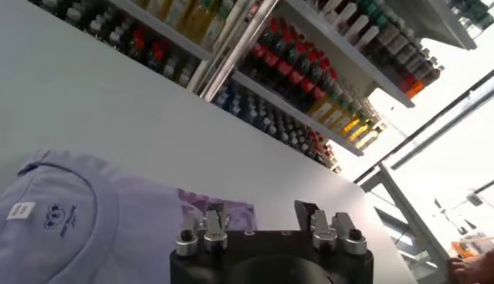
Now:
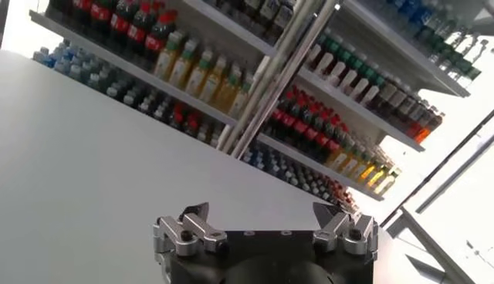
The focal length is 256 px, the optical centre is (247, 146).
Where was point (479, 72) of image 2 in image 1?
[492, 21]
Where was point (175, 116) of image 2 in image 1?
[137, 43]
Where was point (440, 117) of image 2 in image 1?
[438, 71]
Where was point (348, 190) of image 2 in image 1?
[328, 142]
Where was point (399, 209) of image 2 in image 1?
[377, 166]
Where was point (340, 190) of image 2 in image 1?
[320, 142]
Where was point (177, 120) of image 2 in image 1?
[138, 47]
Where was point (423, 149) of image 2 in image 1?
[413, 105]
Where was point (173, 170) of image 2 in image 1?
[92, 100]
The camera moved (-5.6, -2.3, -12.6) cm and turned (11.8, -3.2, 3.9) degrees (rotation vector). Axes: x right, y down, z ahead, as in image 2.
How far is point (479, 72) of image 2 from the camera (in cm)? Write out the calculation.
In image 1: (492, 21)
Lens distortion: small
Corrected for the turn = (492, 21) rotated by (-11.8, 3.2, -3.9) degrees = (492, 60)
Disparity in x = 492 - 479 = 13 px
Pixels from centre = 492 - 247 = 245 px
Depth = (focal length * move right - pixels from centre * move ahead) / disparity = (256 * (-5.6) - 245 * (-12.6)) / 13 = (-1433.6 - (-3087)) / 13 = 1653.4 / 13 = 127.2 cm
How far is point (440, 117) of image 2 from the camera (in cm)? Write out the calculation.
In image 1: (438, 71)
Lens distortion: small
Corrected for the turn = (438, 71) rotated by (-11.8, 3.2, -3.9) degrees = (448, 111)
Disparity in x = 448 - 440 = 8 px, too small to triangulate
Estimated depth: about 132.4 cm
